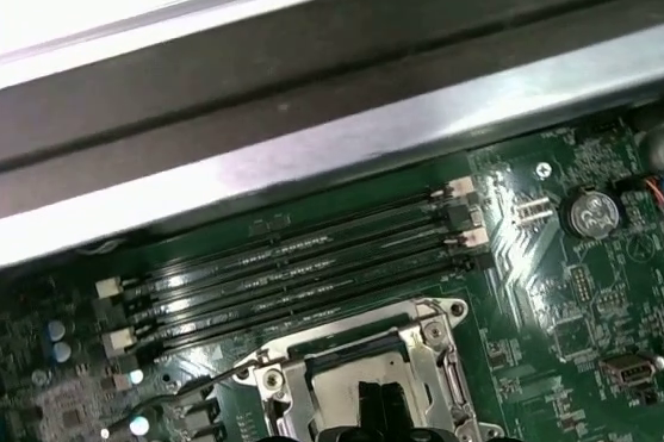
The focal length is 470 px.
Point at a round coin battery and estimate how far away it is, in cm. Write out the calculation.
Pixel: (590, 213)
Endpoints: (566, 215), (619, 215)
Span in the image = 619 - 566 = 53 px
Actual span ≈ 2.2 cm
Distance from the camera = focal length * actual span / span in the image = 470 * 2.2 / 53 = 19.5 cm
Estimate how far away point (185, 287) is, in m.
0.197
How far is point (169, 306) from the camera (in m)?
0.196
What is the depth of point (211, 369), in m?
0.198
